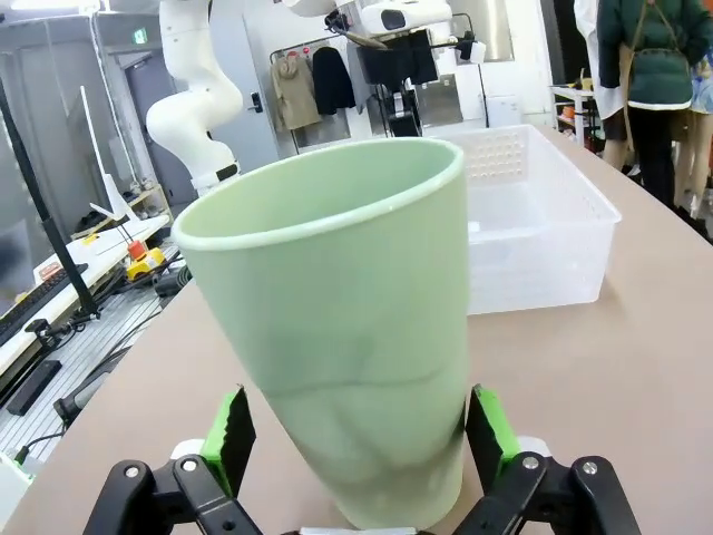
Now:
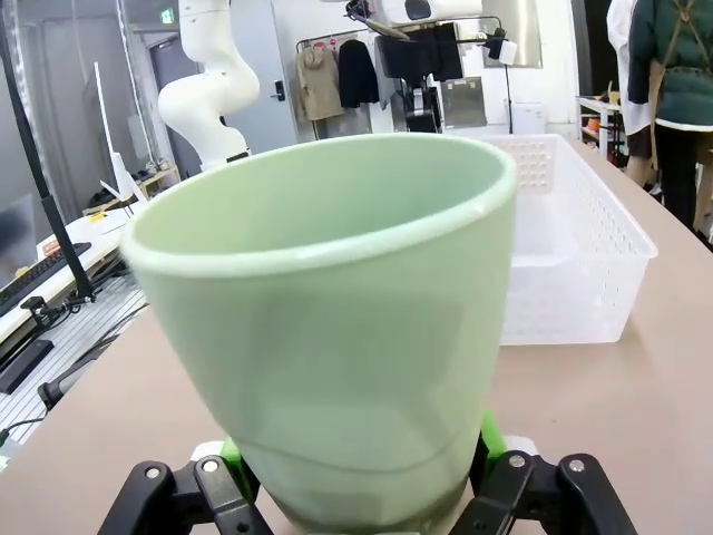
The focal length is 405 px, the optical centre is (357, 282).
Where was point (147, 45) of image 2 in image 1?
[122, 66]
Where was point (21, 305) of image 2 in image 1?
[25, 329]
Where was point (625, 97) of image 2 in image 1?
[597, 82]
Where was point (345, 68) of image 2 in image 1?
[320, 75]
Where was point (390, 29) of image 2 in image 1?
[368, 40]
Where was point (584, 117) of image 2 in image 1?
[558, 106]
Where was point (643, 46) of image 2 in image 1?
[611, 31]
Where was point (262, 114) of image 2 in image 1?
[243, 126]
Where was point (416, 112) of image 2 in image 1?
[397, 114]
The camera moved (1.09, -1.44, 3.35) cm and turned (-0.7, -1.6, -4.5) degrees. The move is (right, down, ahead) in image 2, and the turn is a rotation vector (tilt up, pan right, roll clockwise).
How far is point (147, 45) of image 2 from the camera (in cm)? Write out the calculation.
In image 1: (122, 66)
Lens distortion: too large to triangulate
Depth: about 384.8 cm
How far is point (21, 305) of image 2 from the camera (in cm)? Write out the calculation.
In image 1: (25, 329)
Lens distortion: too large to triangulate
Depth: about 67.5 cm
